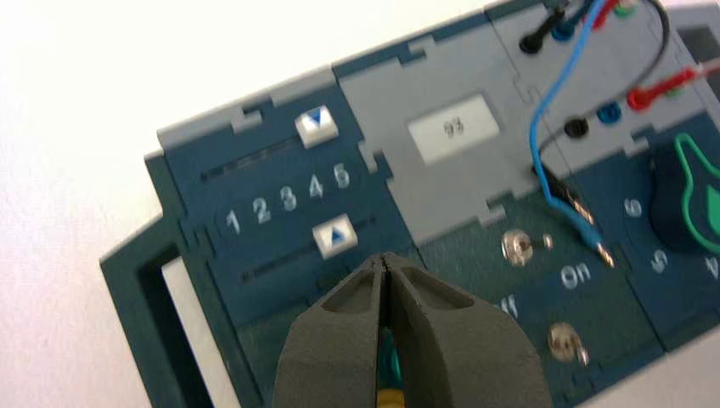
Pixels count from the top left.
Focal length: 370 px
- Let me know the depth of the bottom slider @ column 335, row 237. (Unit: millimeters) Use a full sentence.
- Relative to the camera, the bottom slider @ column 335, row 237 sits at a depth of 183 mm.
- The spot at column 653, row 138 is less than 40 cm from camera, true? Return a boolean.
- True
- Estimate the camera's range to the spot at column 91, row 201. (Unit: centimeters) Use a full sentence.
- The spot at column 91, row 201 lies at roughly 26.4 cm from the camera.
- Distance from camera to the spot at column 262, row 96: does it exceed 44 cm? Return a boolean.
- False
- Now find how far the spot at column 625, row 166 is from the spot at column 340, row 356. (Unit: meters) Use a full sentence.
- From the spot at column 340, row 356 to the spot at column 625, row 166 it is 0.216 m.
